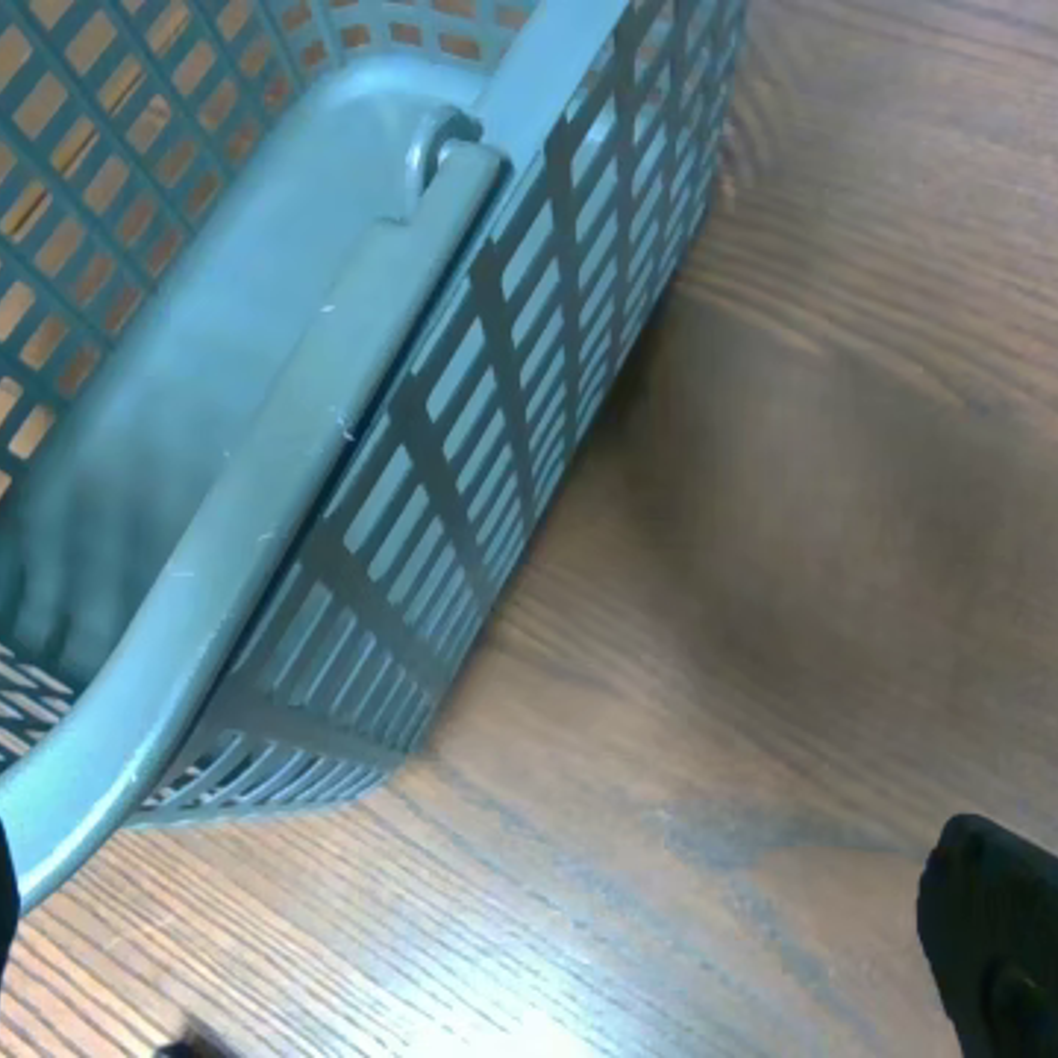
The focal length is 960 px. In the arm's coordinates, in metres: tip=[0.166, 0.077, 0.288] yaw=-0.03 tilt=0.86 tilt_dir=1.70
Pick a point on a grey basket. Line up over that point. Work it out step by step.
Grey basket: pixel (77, 318)
Where the gripper would land: (595, 911)
Gap right in the picture ≈ -0.226 m
Gap up in the picture ≈ 0.252 m
Picture right, in the arm's axes = (cos(yaw), sin(yaw)) = (cos(-0.03), sin(-0.03)) = (1.000, -0.030)
Picture up, in the arm's axes = (-sin(yaw), cos(yaw)) = (0.030, 1.000)
Move = gap right × picture right + gap up × picture up = -0.226 × (1.000, -0.030) + 0.252 × (0.030, 1.000) = (-0.218, 0.259) m
Target = tip + move = (0.166, 0.077) + (-0.218, 0.259) = (-0.052, 0.336) m
Length of the move = √((-0.218)² + 0.259²) = 0.339 m
Lined up already (within 0.02 m)? 0.339 ≥ 0.02, so no
